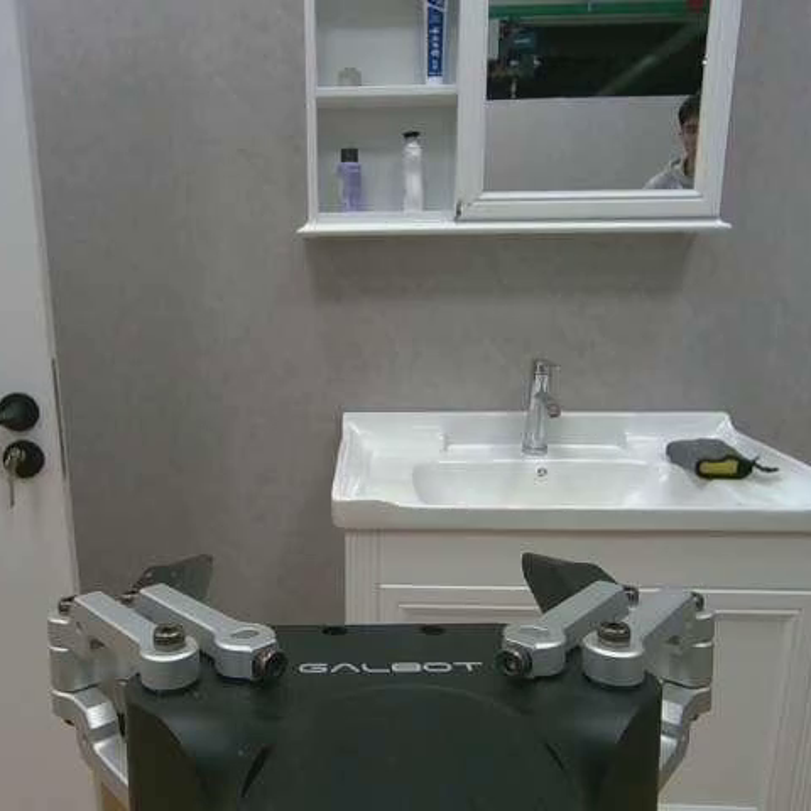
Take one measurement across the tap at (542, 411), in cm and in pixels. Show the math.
True span ≈ 19.5 cm
Edge pixels: (538, 454), (547, 360)
Span in pixels = sqrt((547 - 538)^2 + (454 - 360)^2) = 94 px
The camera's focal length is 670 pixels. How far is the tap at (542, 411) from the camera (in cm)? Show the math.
Distance from the camera = focal length * true span / span in pixels = 670 * 19.5 / 94 = 139.0 cm
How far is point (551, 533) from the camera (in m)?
0.986
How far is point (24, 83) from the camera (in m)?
0.780
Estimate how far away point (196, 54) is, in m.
1.301
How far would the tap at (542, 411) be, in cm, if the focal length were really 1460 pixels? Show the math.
Distance from the camera = focal length * true span / span in pixels = 1460 * 19.5 / 94 = 302.9 cm
